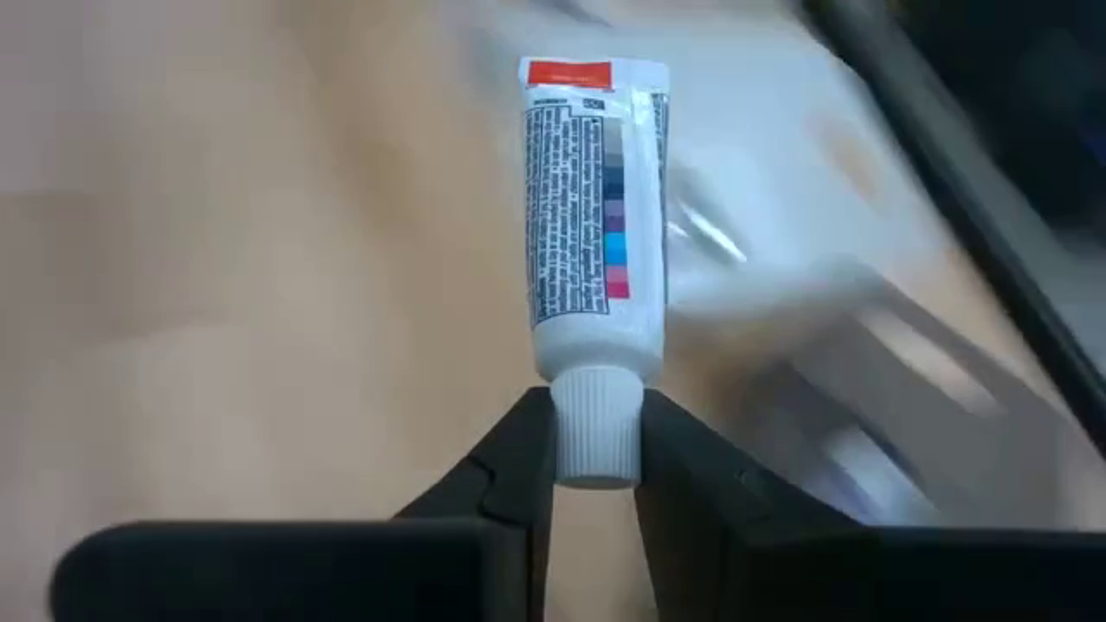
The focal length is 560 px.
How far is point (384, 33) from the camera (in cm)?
33.4
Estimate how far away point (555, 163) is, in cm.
11.0
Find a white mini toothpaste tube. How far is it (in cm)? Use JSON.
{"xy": [597, 101], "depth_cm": 11.7}
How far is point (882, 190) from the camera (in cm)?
41.6
